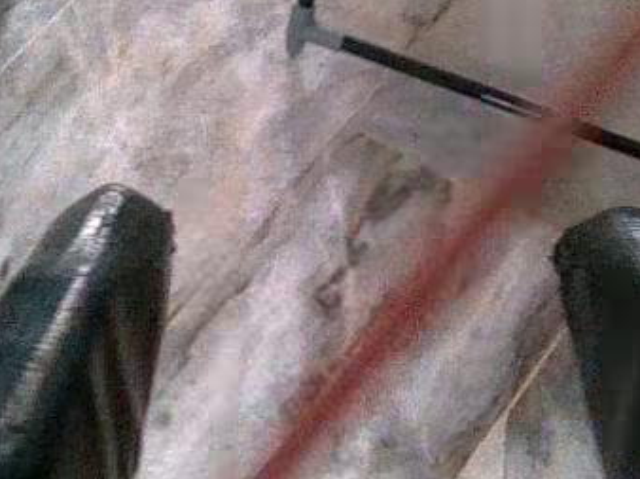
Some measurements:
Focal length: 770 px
What's the length of the vector from point 455,445 to point 283,366? [centimetres] Answer: 17.5
Work out how far point 337,243 is from the camera's viewpoint. [centimetres] Answer: 75.0
Tell me the distance from the viewpoint to point 523,12. [centimetres] Answer: 81.6
From the camera, how far is point 6,14? [centimetres] Answer: 76.2
For this image, determine the depth of point 192,262. [centimetres] Answer: 73.2
